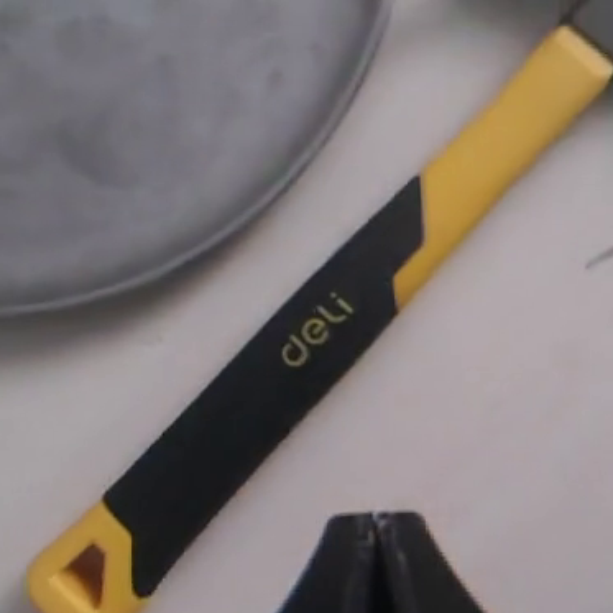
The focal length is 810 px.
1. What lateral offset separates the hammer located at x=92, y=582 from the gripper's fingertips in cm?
Should be 8.5 centimeters left.
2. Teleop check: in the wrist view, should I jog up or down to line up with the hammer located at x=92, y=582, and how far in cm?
Move 8.1 centimeters down.
